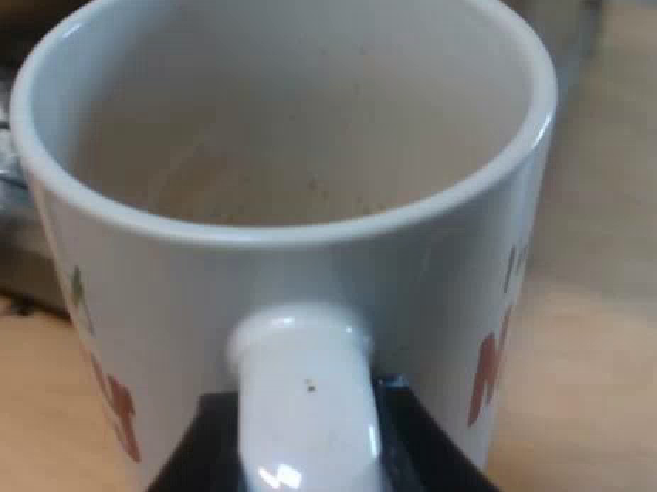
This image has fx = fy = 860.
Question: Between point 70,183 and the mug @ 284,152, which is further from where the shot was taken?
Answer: the mug @ 284,152

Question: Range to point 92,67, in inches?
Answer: 5.8 in

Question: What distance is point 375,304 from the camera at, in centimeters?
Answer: 11.6 cm

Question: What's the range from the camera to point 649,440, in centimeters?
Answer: 36.1 cm

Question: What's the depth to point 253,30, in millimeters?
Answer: 165 mm

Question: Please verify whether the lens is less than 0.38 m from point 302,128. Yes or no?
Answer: yes

